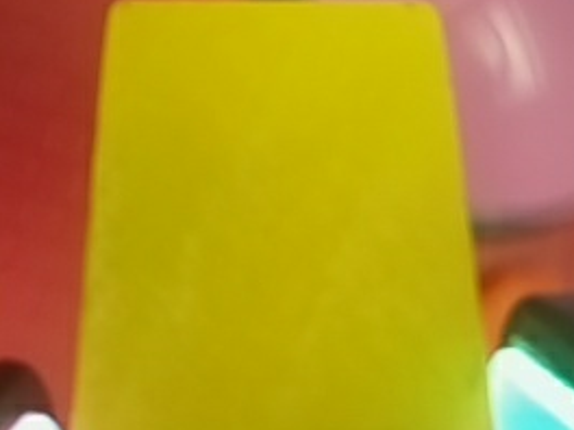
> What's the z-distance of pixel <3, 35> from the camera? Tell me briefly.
In camera coordinates, pixel <3, 35> has a depth of 13.6 cm.
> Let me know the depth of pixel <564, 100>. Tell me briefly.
The distance from the camera to pixel <564, 100> is 11.1 cm.
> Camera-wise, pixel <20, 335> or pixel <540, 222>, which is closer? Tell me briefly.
Checking pixel <20, 335> against pixel <540, 222>, the one with less depth is pixel <540, 222>.
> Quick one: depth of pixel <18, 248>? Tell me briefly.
The estimated depth of pixel <18, 248> from the camera is 14.3 cm.
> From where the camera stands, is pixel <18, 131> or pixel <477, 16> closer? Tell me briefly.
Between pixel <18, 131> and pixel <477, 16>, the one that comes first in depth is pixel <477, 16>.
